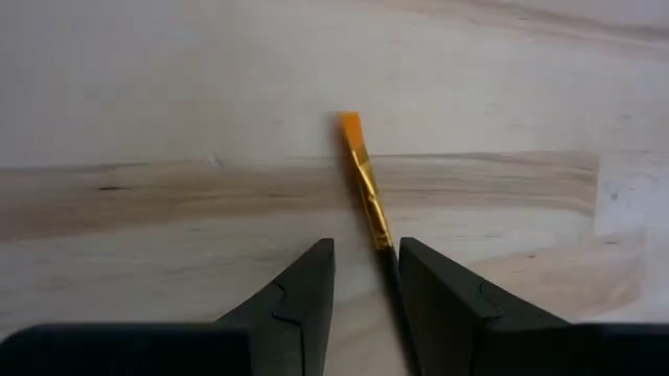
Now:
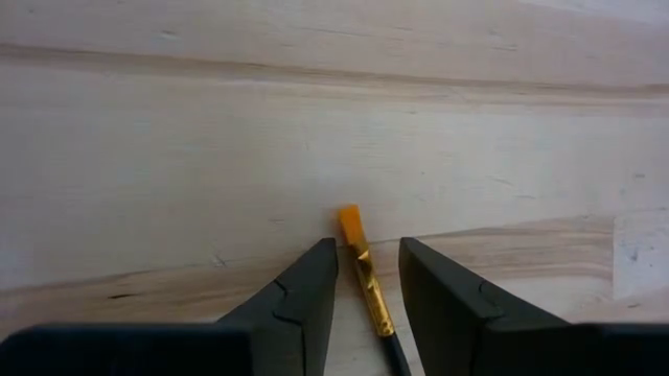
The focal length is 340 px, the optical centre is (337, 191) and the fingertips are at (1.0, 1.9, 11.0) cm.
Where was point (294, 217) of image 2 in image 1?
[294, 120]
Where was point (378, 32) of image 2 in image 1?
out of view
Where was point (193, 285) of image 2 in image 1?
[189, 183]
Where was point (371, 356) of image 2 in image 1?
[368, 270]
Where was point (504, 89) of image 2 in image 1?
[504, 12]
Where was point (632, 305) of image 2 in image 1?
[610, 242]
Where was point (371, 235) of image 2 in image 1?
[371, 147]
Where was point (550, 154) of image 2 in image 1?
[545, 85]
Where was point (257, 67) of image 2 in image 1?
out of view
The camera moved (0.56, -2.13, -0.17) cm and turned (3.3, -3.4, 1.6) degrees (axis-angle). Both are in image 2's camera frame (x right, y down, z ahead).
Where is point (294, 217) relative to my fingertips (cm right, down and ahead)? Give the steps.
Match in image 1: (294, 120)
Lens distortion: small
With the camera's turn undone = (294, 120) rotated by (-3.3, 3.4, -1.6) degrees = (313, 141)
Shift in y = 141 - 217 = -76 px
Pixels from centre = 141 - 191 = -50 px
Depth = (focal length * move down - pixels from centre * move ahead) / shift = (340 * (-2.13) - (-50) * (-0.17)) / (-76) = (-724.2 - 8.5) / (-76) = -732.7 / (-76) = 9.6 cm
Right of the camera = (x - centre x) * depth / focal length = (294 - 337) * 9.6 / 340 = -1.2 cm
Down from the camera = (y - centre y) * depth / focal length = (217 - 191) * 9.6 / 340 = 0.7 cm
Offset = (right, down, depth) - fingertips = (-1.2, 0.7, 9.6) - (1.0, 1.9, 11.0) = (-2.2, -1.2, -1.4) cm
Would closing now pinch that exact spot? maybe
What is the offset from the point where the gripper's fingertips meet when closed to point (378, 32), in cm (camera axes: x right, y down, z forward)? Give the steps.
Match in image 1: out of view, so can't triangulate
Estimated depth ~ 10.3 cm
Right of the camera = (x - centre x) * depth / focal length = (378 - 337) * 10.3 / 340 = 1.2 cm
Down from the camera = (y - centre y) * depth / focal length = (32 - 191) * 10.3 / 340 = -4.8 cm
Offset = (right, down, depth) - fingertips = (1.2, -4.8, 10.3) - (1.0, 1.9, 11.0) = (0.2, -6.7, -0.7) cm
Would closing now pinch that exact spot? no
